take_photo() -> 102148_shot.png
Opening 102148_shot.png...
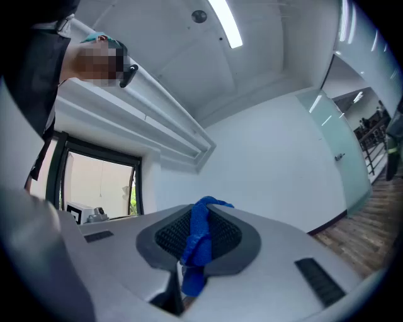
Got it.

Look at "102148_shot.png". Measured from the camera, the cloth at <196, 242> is 0.08 m away.
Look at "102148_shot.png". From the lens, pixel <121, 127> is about 0.82 m away.
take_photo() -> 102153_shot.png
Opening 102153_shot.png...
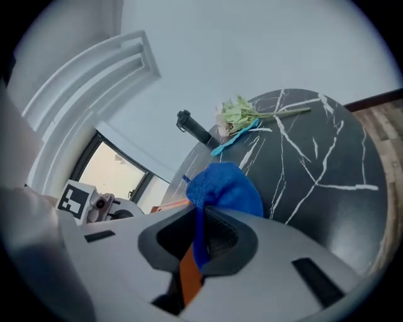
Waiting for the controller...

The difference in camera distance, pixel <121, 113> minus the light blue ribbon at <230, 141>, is 0.51 m.
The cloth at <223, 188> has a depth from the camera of 0.11 m.
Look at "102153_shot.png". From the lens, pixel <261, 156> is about 0.16 m away.
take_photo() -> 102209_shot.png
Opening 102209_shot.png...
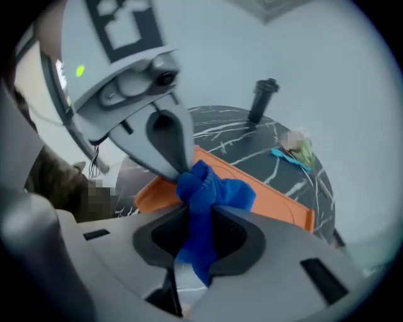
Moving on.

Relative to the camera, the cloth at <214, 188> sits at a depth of 0.11 m.
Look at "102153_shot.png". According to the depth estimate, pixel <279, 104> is 0.19 m from the camera.
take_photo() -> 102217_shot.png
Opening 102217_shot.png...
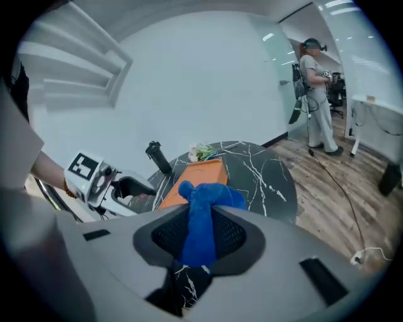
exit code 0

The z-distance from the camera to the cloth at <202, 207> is 0.10 m.
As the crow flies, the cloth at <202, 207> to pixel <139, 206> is 0.47 m.
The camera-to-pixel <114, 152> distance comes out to 1.06 m.
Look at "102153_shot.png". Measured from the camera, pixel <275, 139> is 0.15 m away.
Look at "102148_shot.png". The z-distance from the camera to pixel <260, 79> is 1.72 m.
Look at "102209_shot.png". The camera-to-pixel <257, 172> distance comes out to 0.23 m.
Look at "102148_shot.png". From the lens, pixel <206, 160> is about 1.85 m away.
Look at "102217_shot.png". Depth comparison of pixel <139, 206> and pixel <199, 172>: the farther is pixel <139, 206>.
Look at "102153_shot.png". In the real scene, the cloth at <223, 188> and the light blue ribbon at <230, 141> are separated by 0.21 m, point to point.
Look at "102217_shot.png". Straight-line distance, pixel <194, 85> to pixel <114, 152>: 1.40 m.
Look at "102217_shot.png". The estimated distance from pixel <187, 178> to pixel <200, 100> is 1.11 m.
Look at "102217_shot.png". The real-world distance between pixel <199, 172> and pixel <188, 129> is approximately 1.00 m.
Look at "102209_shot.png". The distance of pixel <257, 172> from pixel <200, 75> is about 0.81 m.
